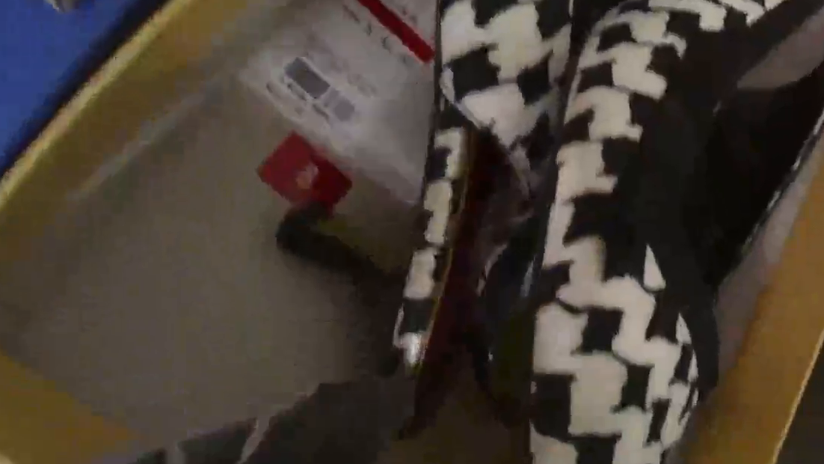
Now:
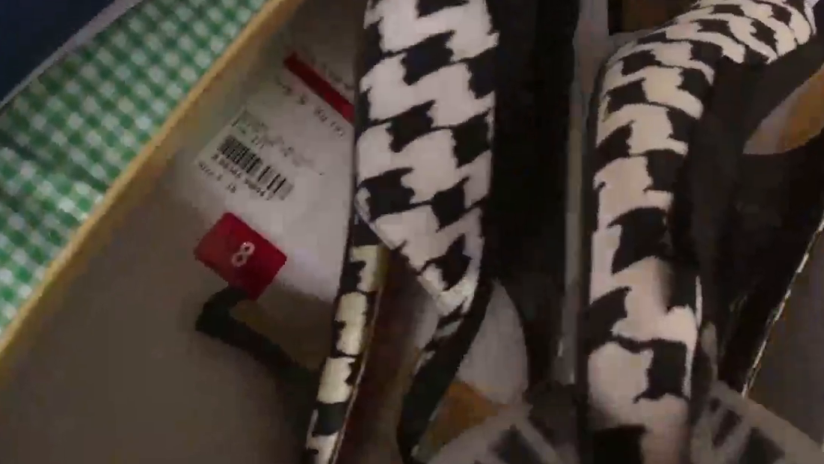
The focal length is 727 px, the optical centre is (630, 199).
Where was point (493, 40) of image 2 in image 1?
moved
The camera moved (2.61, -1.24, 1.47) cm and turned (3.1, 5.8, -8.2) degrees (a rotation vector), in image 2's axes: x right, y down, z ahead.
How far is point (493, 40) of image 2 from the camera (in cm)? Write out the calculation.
Same point in image 1: it moved, so can't triangulate
Depth ≈ 15.4 cm
